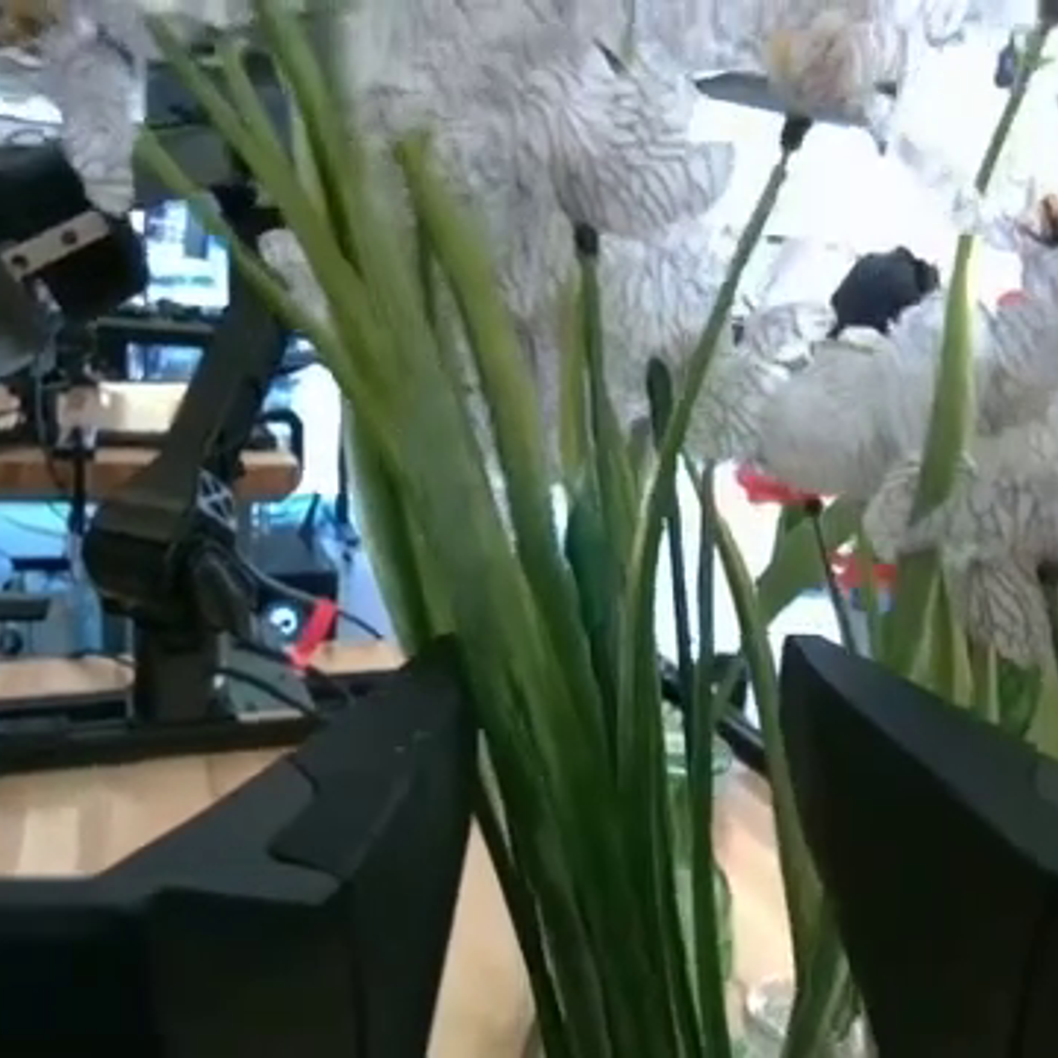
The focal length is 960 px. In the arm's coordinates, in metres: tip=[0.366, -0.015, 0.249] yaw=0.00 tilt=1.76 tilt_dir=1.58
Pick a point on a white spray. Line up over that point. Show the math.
White spray: pixel (598, 442)
Spot straight below the gripper: (654, 683)
Error right in the image ≈ -0.009 m
Error up in the image ≈ 0.002 m
Image right, in the arm's axes = (cos(yaw), sin(yaw)) = (cos(0.00), sin(0.00)) = (1.000, 0.000)
Image up, in the arm's axes = (-sin(yaw), cos(yaw)) = (0.000, 1.000)
Move = error right × image right + error up × image up = -0.009 × (1.000, 0.000) + 0.002 × (0.000, 1.000) = (-0.009, 0.002) m
New position = tip + move = (0.366, -0.015) + (-0.009, 0.002) = (0.357, -0.013) m
Length of the move = √((-0.009)² + 0.002²) = 0.009 m
Lined up already (within 0.02 m)? 0.009 < 0.02, so yes
